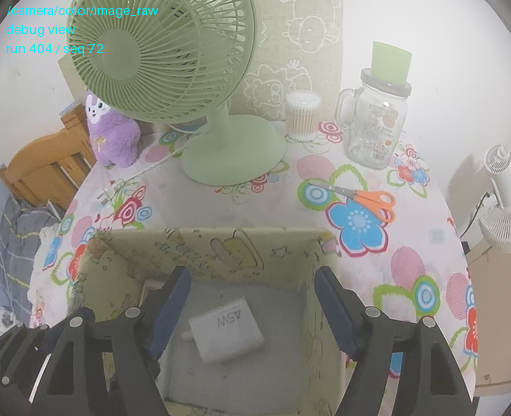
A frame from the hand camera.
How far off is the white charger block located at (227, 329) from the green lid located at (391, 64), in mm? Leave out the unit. 326
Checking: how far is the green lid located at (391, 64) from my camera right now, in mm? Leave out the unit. 166
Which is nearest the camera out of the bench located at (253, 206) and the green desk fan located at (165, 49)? green desk fan
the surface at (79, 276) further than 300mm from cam Nope.
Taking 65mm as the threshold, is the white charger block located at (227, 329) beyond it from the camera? Yep.
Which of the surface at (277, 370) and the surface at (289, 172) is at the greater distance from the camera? surface at (289, 172)
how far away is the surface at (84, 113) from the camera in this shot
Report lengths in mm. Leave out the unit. 341
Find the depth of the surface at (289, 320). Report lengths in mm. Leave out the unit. 175
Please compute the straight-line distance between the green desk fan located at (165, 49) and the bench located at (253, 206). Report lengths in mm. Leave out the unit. 204
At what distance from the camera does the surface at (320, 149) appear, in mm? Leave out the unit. 324
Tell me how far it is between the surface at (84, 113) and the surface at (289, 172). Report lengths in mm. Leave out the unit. 494
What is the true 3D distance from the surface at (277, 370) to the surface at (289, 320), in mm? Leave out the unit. 51
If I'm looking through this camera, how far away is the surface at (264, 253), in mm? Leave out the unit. 142
